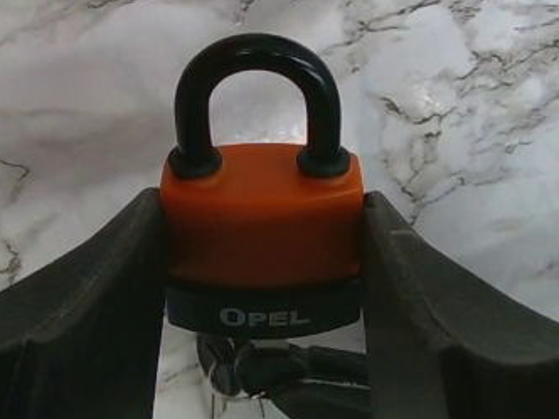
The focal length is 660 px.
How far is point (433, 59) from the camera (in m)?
0.235
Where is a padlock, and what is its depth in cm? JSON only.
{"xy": [261, 216], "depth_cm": 13.2}
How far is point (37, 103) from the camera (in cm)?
18.9
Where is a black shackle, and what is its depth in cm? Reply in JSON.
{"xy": [243, 53], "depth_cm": 12.5}
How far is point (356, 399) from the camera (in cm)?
17.2
